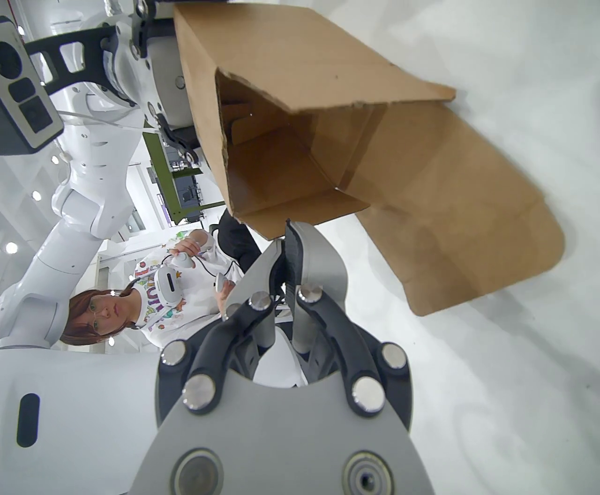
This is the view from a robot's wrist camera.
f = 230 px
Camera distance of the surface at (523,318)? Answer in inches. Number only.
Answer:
3.1
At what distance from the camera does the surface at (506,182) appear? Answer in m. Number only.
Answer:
0.072
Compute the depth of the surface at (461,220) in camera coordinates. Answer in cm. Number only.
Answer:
9.0
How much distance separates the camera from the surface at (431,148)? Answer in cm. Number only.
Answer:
9.3
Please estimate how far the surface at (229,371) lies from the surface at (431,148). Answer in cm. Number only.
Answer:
11.4
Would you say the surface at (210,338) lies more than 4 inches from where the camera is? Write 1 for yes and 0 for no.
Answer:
0
